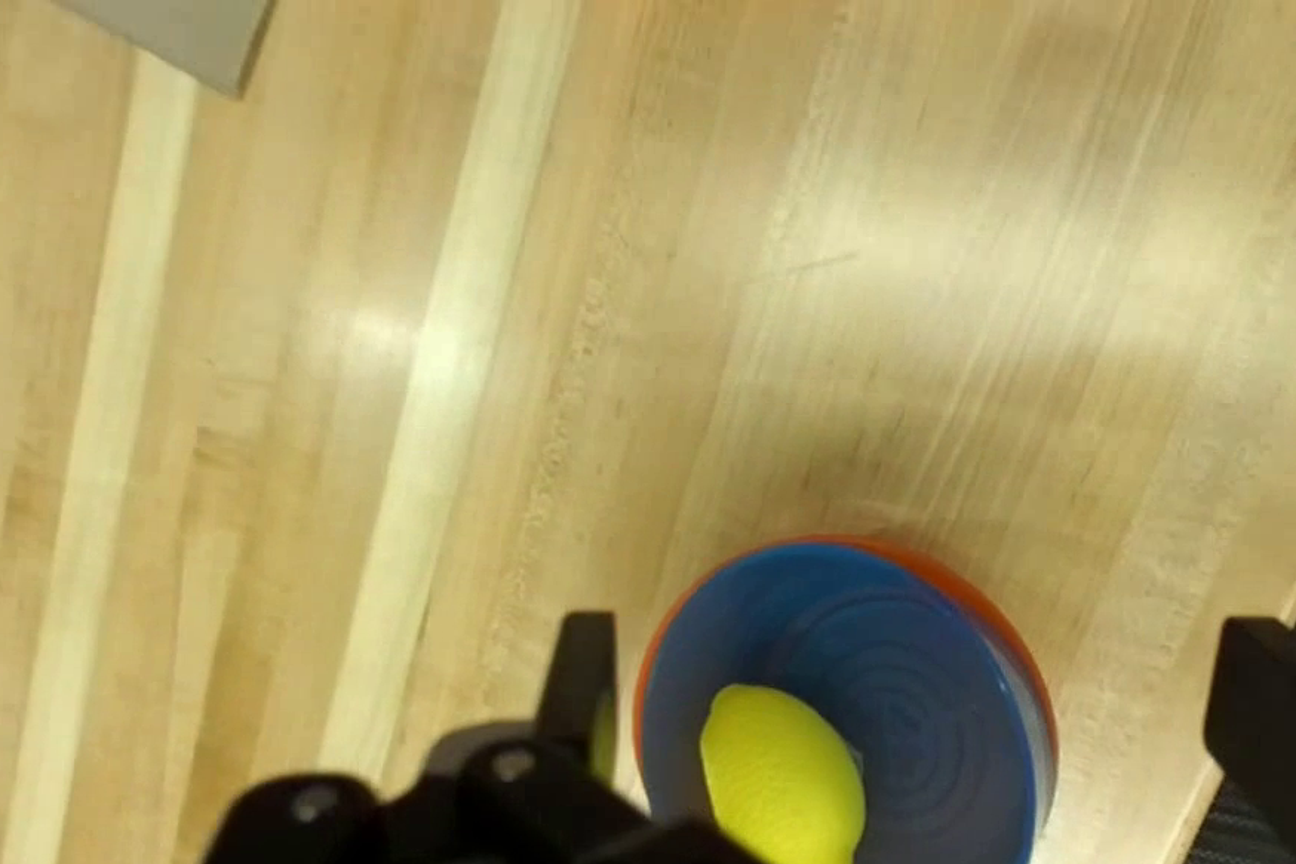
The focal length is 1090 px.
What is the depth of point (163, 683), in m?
0.434
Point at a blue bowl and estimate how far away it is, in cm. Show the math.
Position in the image: (810, 620)
Edges: (657, 643), (1047, 797)
Apparent span = sqrt((1047 - 657)**2 + (797 - 643)**2) = 419 px
True span ~ 11.4 cm
Distance = focal length * true span / apparent span = 1090 * 11.4 / 419 = 29.7 cm
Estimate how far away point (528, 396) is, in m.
0.372
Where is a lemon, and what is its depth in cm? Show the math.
Position in the image: (777, 758)
Edges: (704, 763), (865, 807)
Apparent span = sqrt((865 - 704)**2 + (807 - 763)**2) = 167 px
True span ~ 4.7 cm
Distance = focal length * true span / apparent span = 1090 * 4.7 / 167 = 30.7 cm
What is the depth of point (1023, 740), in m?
0.278
